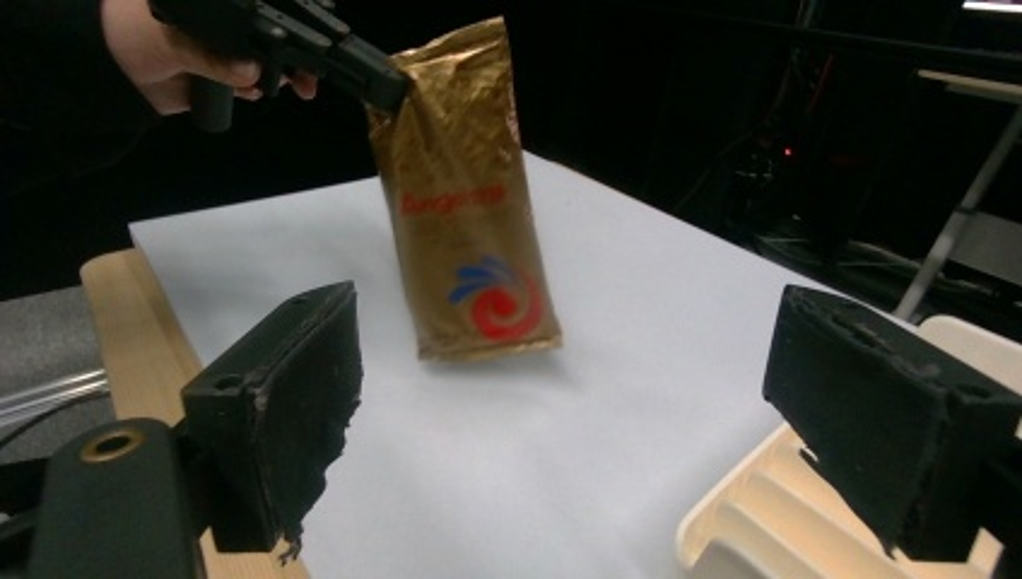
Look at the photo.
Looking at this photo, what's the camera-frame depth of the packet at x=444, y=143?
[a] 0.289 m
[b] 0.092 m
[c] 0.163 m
a
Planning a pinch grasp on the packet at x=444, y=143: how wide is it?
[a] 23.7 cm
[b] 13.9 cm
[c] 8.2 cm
c
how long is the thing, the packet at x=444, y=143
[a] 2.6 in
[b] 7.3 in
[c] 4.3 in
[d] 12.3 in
b
